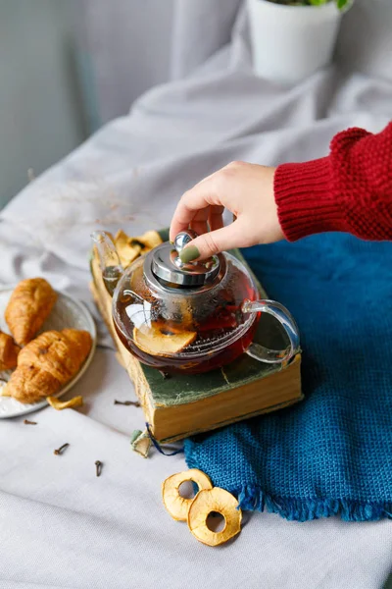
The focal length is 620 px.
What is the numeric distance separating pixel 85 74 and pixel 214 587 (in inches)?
51.2

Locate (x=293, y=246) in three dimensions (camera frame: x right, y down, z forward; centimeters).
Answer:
(16, -8, 102)

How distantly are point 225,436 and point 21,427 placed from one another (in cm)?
27

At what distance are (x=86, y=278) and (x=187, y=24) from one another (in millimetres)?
629

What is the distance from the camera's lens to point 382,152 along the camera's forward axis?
0.63 meters

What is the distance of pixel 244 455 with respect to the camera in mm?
725

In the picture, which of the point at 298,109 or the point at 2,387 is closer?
the point at 2,387

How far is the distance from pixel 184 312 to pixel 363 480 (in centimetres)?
28

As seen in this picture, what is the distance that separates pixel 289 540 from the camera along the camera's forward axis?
69cm

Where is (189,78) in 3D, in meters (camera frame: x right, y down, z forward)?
(-0.01, -0.44, 1.27)

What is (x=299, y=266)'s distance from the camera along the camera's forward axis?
1001 millimetres

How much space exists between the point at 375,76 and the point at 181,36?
418mm

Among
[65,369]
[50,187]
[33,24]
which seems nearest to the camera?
[65,369]

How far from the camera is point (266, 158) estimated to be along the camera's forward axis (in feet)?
3.54

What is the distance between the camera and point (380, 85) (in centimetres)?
116

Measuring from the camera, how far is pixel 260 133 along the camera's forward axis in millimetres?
1156

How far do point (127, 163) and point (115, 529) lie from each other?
685mm

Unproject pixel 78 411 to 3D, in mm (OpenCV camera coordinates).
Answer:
(-156, 156, 824)

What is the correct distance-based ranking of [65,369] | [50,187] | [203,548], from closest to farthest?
[203,548] → [65,369] → [50,187]

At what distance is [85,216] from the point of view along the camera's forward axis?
108cm

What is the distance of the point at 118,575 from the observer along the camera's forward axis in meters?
0.65

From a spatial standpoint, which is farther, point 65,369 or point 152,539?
point 65,369

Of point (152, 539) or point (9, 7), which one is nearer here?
point (152, 539)
